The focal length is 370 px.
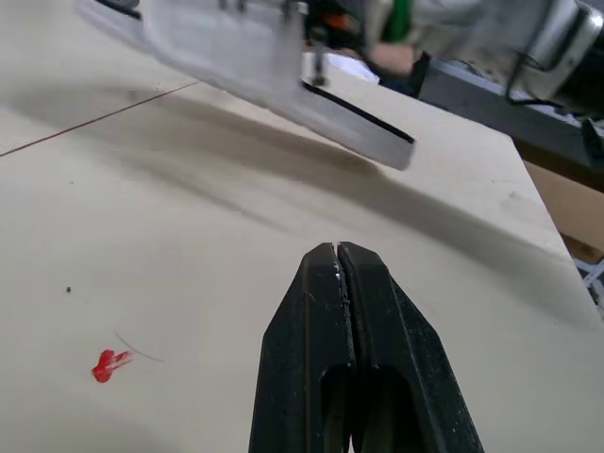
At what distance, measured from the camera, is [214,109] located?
32.1 cm

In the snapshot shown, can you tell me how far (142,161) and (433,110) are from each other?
46.2 cm

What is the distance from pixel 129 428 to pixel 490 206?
0.337 meters

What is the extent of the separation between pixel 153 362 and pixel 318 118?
7.66 inches

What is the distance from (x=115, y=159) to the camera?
0.229 m

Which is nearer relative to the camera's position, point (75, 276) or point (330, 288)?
point (330, 288)

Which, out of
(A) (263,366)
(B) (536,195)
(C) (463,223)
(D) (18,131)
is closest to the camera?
(A) (263,366)

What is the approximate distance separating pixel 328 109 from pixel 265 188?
0.073 metres

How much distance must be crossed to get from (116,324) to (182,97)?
23.6 cm

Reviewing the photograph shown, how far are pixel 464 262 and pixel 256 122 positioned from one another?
0.204 meters

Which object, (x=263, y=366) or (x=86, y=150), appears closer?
(x=263, y=366)

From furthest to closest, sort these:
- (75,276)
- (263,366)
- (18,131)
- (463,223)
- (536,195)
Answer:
(536,195)
(463,223)
(18,131)
(75,276)
(263,366)

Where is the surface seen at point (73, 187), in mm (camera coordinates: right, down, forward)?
(-124, -22, 200)

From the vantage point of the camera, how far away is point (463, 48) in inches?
10.23

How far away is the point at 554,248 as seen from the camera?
319 mm

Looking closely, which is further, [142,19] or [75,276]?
[142,19]

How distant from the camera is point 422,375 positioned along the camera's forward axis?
59mm

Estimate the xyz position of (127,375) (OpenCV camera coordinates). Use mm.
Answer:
(-62, 52, 131)

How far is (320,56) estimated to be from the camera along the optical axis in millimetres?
284

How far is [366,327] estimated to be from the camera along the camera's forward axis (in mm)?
64

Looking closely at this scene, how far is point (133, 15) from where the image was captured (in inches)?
9.73

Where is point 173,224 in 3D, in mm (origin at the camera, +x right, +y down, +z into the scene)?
(-69, -2, 199)

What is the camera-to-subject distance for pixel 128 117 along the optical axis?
272 mm
